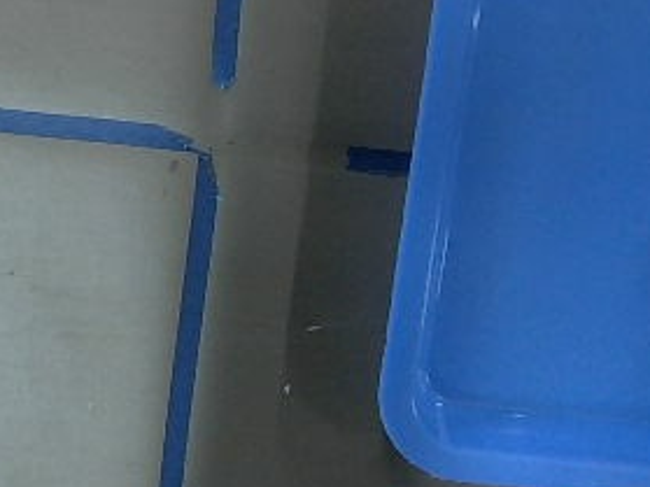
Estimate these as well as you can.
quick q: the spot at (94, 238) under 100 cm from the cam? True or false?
True

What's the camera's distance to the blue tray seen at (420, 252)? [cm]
Roughly 43.1 cm.

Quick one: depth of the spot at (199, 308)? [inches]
Around 18.1 in.

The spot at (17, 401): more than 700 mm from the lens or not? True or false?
False

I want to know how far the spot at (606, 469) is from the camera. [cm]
Estimated at 46.2 cm.

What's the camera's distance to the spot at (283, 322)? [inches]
About 18.3 in.

